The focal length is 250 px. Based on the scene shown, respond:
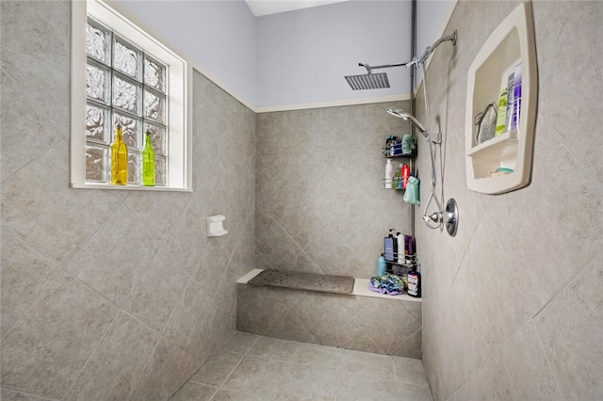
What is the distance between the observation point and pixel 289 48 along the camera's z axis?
96.0 inches

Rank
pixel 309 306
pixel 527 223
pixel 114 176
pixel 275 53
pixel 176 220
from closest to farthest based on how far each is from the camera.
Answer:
pixel 527 223, pixel 114 176, pixel 176 220, pixel 309 306, pixel 275 53

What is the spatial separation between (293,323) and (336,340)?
36 centimetres

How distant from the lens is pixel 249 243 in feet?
7.84

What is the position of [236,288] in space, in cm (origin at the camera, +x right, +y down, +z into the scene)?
(-55, 75, 215)

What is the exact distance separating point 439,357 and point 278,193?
1.73 m

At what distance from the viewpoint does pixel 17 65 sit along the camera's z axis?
81 cm

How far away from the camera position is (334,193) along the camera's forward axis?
7.61ft

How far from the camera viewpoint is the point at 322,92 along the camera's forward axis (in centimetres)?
235

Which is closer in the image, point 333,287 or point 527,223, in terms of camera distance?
point 527,223

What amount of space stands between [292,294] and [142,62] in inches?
72.8

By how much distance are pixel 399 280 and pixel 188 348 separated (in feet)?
5.16

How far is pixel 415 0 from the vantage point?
2.06 m

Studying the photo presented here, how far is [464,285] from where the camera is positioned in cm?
98

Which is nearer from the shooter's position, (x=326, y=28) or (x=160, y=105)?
(x=160, y=105)

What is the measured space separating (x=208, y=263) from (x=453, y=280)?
1.49 meters

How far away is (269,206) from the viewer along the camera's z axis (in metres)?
2.48

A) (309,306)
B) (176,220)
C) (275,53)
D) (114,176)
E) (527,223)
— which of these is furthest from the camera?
(275,53)

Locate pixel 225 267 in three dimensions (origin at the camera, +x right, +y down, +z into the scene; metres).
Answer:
(-0.60, 0.53, 1.99)

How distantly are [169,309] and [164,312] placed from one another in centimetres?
3

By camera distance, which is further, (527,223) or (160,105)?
(160,105)

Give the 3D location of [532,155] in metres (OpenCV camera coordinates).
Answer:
(0.53, -0.10, 0.57)

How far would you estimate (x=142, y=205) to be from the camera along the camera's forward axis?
1.27 metres
